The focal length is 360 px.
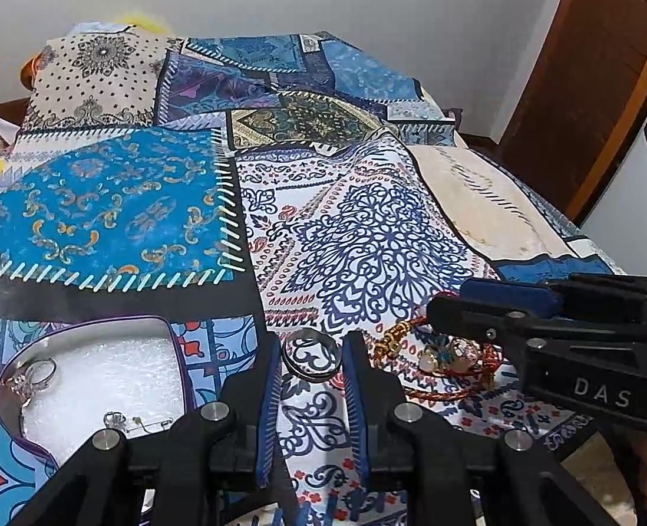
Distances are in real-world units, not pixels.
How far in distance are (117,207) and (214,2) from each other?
126.5 centimetres

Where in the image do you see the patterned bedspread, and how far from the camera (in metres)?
(360,238), 0.216 metres

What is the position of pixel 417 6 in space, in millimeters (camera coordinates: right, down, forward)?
(437, -1156, 1307)

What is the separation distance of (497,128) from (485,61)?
0.523 metres

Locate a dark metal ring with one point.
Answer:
(310, 355)

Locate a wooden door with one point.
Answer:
(618, 19)

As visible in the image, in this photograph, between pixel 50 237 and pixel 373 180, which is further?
pixel 373 180

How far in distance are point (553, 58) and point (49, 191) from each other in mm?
2280

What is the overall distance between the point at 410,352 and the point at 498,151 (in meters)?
2.306

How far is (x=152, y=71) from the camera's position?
1.558 feet

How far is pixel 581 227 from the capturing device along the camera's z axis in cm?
108.9

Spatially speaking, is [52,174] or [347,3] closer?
[52,174]

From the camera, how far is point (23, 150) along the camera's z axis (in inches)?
14.15

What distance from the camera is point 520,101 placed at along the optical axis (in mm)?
1816

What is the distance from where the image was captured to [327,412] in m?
0.142

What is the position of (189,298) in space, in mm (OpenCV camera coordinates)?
(-82, 22, 210)

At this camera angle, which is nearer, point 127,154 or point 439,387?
point 439,387

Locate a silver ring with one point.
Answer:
(31,380)

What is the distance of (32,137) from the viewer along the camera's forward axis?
0.373 metres

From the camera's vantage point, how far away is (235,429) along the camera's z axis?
0.076m

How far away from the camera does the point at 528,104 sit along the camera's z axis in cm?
175.9

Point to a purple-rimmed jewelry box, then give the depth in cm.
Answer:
[99, 391], 13.4 cm
